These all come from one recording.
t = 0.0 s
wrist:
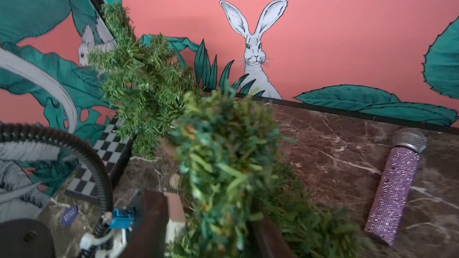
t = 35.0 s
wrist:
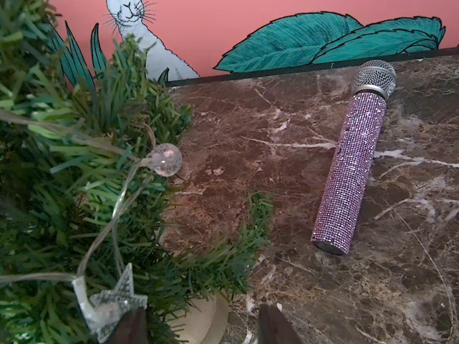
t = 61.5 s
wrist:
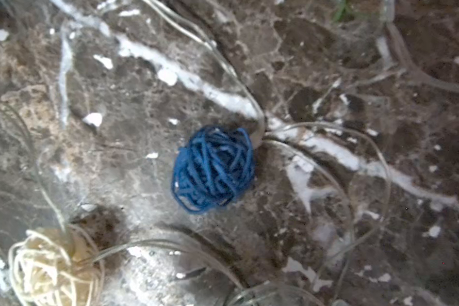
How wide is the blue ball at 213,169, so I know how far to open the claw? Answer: approximately 2.9 cm
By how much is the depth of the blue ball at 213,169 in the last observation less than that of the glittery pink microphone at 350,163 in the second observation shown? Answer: 21.2 cm
